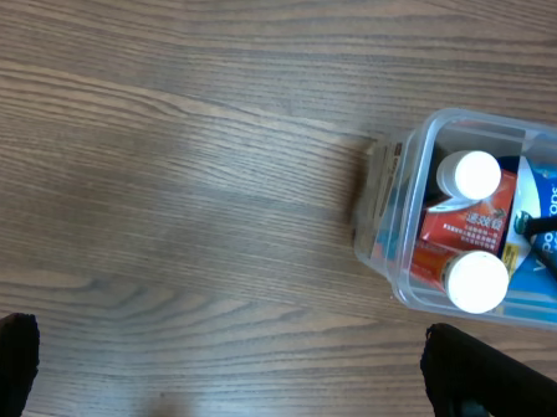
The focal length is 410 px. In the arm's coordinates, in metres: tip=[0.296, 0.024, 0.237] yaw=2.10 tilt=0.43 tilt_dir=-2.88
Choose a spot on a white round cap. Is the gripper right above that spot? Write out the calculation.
White round cap: pixel (478, 274)
Where the gripper would land: (193, 224)
Offset right in the image ≈ 0.150 m
Offset up in the image ≈ -0.013 m
Image right, in the arm's axes = (cos(yaw), sin(yaw)) = (cos(2.10), sin(2.10)) = (-0.505, 0.863)
Image up, in the arm's axes = (-sin(yaw), cos(yaw)) = (-0.863, -0.505)
Move = offset right × image right + offset up × image up = 0.150 × (-0.505, 0.863) + (-0.013) × (-0.863, -0.505) = (-0.065, 0.136) m
Target = tip + move = (0.296, 0.024) + (-0.065, 0.136) = (0.231, 0.160) m
Distance to move = √((-0.065)² + 0.136²) = 0.151 m
Lined up (within 0.02 m)? 0.151 ≥ 0.02, so no
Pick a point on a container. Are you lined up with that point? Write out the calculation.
Container: pixel (458, 130)
Where the gripper would land: (193, 224)
Offset right in the image ≈ 0.174 m
Offset up in the image ≈ 0.071 m
Image right, in the arm's axes = (cos(yaw), sin(yaw)) = (cos(2.10), sin(2.10)) = (-0.505, 0.863)
Image up, in the arm's axes = (-sin(yaw), cos(yaw)) = (-0.863, -0.505)
Move = offset right × image right + offset up × image up = 0.174 × (-0.505, 0.863) + 0.071 × (-0.863, -0.505) = (-0.149, 0.114) m
Target = tip + move = (0.296, 0.024) + (-0.149, 0.114) = (0.147, 0.138) m
Distance to move = √((-0.149)² + 0.114²) = 0.188 m
Lined up (within 0.02 m)? 0.188 ≥ 0.02, so no
